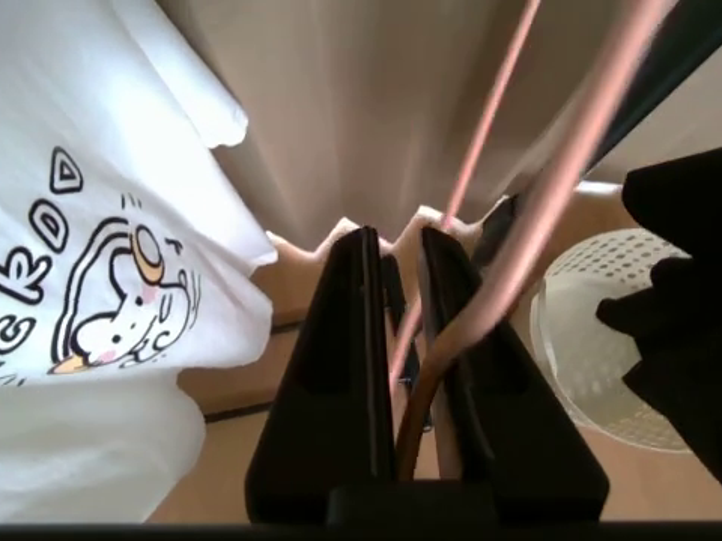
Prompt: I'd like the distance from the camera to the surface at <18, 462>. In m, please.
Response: About 0.327 metres

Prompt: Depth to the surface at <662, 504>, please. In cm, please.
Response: About 105.1 centimetres

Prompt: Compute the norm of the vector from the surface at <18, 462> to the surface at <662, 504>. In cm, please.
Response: About 120.3 centimetres

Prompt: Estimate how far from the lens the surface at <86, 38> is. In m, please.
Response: About 0.325 metres

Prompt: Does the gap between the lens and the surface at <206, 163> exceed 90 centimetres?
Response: No

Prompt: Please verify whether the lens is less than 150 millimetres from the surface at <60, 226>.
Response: No

